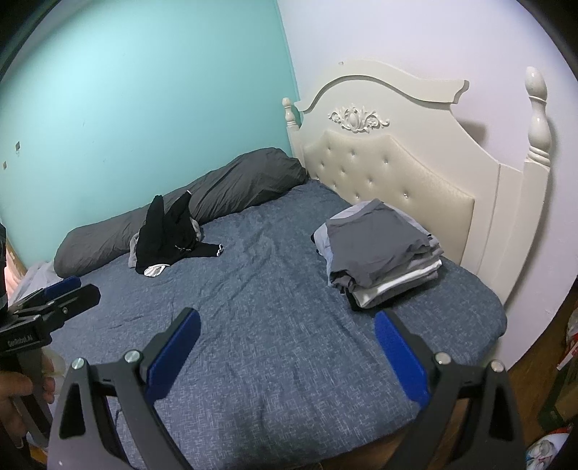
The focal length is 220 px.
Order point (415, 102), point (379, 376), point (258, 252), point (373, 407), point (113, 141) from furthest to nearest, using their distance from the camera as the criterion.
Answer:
1. point (113, 141)
2. point (258, 252)
3. point (415, 102)
4. point (379, 376)
5. point (373, 407)

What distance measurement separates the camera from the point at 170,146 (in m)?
1.147

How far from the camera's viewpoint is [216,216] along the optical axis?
1177mm

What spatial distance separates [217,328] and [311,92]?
3.560ft

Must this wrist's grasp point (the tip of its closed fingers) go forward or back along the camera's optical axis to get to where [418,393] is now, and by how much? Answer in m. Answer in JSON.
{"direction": "back", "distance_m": 0.066}

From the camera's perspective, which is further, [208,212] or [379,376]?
[208,212]

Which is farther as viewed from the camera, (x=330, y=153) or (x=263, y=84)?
(x=263, y=84)

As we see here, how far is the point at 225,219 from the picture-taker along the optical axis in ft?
3.811

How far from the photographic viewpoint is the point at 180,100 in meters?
1.024

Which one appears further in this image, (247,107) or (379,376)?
(247,107)

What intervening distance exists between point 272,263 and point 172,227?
0.585 metres

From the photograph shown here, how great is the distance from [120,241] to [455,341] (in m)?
1.506

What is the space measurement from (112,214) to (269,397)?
4.936 feet

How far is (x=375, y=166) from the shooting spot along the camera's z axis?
2.441 ft

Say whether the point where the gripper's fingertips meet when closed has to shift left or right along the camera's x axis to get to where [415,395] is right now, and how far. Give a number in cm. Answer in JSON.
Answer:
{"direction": "right", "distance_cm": 5.0}

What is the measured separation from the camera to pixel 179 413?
364 millimetres

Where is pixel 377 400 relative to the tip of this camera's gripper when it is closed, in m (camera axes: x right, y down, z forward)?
(0.164, 0.242, 0.191)

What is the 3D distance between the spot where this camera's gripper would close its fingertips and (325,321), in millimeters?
428

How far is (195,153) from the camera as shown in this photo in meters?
1.226

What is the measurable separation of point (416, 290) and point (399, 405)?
298mm

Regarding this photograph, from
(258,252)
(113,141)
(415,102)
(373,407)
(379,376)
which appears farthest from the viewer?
(113,141)

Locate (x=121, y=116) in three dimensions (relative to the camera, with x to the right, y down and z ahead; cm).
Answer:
(-104.8, -84.0, 91.5)

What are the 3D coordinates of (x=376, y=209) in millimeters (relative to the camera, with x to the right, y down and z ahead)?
(244, -113, 578)

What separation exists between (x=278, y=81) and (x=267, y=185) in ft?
2.479

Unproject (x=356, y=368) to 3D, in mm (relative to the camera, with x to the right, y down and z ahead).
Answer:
(137, 240, 393)

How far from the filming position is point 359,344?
0.438 meters

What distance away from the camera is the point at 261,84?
1138 mm
